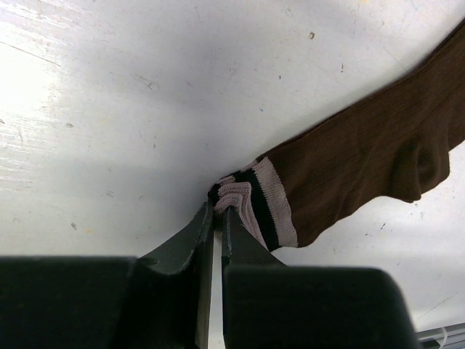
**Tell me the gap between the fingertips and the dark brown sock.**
~11 centimetres

